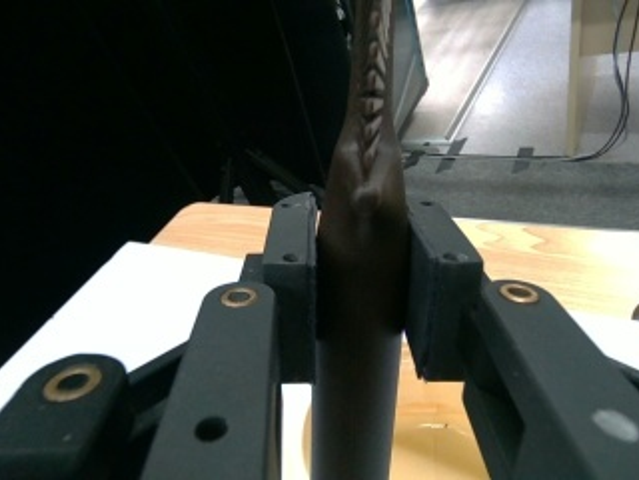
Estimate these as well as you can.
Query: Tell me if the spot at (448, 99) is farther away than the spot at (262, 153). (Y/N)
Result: Y
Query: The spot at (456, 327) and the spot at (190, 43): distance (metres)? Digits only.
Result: 1.280
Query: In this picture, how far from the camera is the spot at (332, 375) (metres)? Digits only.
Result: 0.096
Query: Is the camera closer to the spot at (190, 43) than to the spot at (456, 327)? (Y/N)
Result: N
